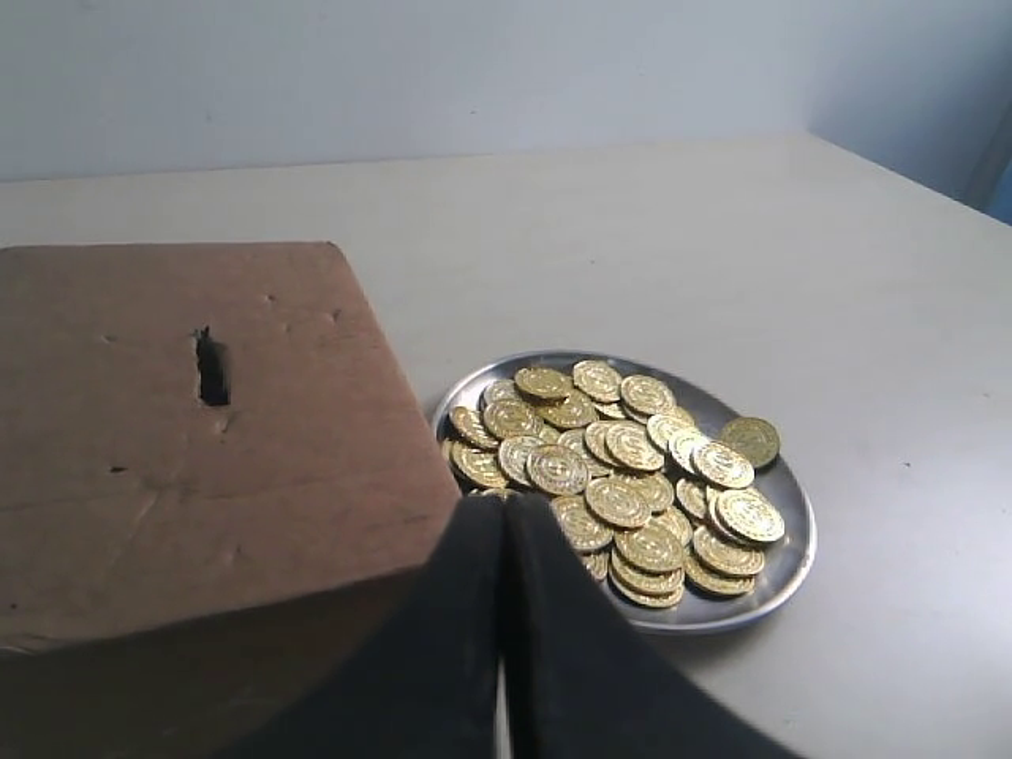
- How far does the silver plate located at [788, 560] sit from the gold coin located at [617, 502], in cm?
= 8.6
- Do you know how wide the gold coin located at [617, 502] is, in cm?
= 3.3
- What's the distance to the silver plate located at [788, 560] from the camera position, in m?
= 0.382
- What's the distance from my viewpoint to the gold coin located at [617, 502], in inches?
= 15.6
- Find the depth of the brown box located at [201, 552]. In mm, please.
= 204
